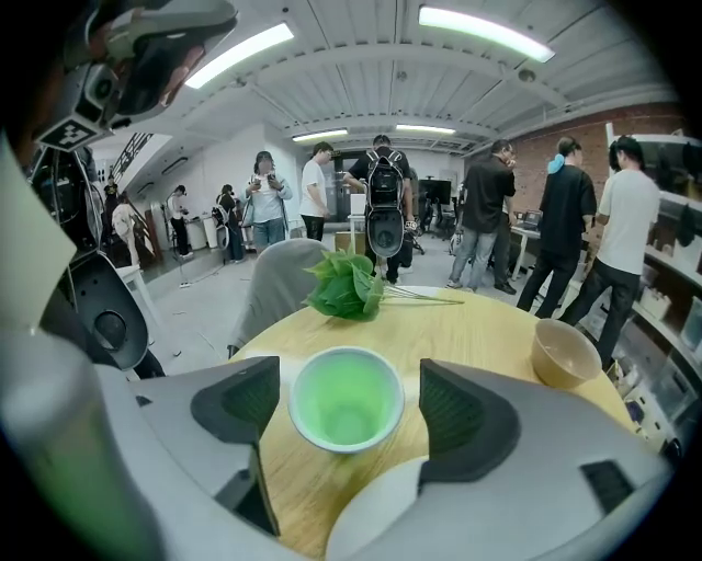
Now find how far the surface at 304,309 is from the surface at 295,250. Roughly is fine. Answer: 30 cm
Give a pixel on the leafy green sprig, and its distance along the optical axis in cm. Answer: 346,284, 27 cm
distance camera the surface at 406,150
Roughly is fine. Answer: 403 cm
